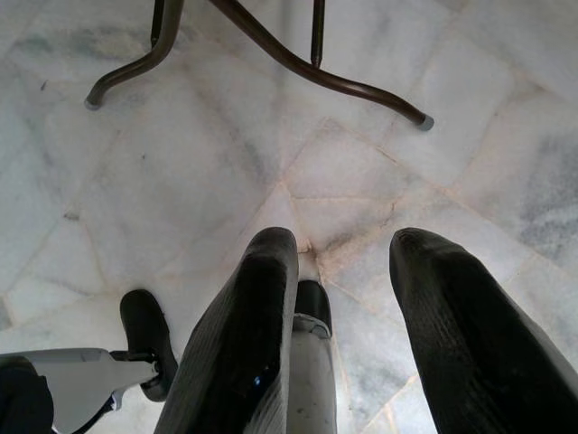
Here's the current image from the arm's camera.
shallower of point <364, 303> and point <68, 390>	point <68, 390>
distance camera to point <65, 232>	0.693 m
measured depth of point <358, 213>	0.646 m
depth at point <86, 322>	0.667 m
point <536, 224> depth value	0.622 m
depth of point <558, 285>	0.607 m
